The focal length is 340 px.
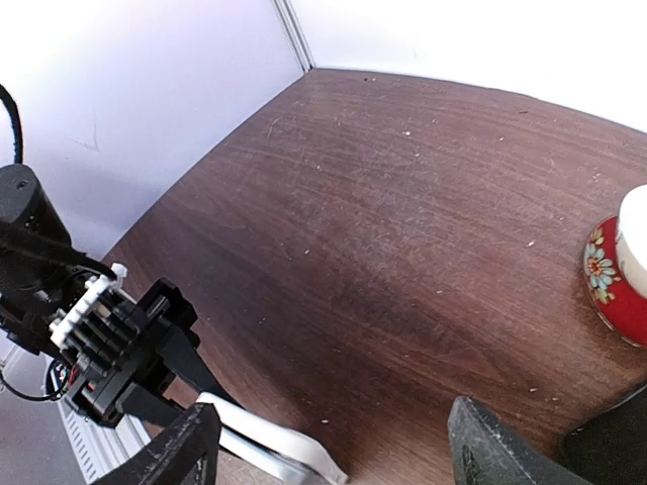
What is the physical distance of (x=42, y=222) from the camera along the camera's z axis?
5.64 inches

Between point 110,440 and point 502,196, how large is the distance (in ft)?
1.82

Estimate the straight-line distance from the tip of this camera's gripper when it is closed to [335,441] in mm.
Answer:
206

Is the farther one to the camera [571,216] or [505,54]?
[505,54]

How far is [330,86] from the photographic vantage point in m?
0.66

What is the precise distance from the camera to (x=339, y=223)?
0.41m

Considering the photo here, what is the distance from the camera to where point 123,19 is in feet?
1.48

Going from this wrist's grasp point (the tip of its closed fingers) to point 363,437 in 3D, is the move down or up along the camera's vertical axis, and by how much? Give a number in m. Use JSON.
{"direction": "down", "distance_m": 0.112}

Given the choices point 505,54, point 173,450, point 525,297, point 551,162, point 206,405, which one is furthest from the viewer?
point 505,54

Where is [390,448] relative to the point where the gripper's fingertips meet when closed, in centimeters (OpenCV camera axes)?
(4.9, 11.6, 15.1)

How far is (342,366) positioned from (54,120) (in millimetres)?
593

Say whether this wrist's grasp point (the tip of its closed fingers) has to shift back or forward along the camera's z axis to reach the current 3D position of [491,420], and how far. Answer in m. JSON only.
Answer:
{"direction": "back", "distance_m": 0.017}

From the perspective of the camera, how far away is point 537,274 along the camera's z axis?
0.29 m

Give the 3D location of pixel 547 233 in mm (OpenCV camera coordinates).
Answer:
(232, -7, 313)

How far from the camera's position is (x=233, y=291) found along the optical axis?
0.40m

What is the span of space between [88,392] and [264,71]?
751 mm

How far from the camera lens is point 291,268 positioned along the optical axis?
394 mm

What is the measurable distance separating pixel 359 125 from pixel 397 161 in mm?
121

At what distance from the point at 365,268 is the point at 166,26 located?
580mm

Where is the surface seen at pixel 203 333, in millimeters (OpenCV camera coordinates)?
(-146, 110, 372)

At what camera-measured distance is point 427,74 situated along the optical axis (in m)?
0.59

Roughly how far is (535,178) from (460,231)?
12.8 centimetres

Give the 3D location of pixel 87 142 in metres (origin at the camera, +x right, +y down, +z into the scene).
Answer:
(-0.432, -0.174, 0.493)

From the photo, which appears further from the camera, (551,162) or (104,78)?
(104,78)

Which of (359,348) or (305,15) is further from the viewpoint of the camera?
(305,15)

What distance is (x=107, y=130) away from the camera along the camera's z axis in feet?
1.69

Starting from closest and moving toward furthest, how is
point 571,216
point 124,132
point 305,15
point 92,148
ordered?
point 571,216, point 92,148, point 124,132, point 305,15
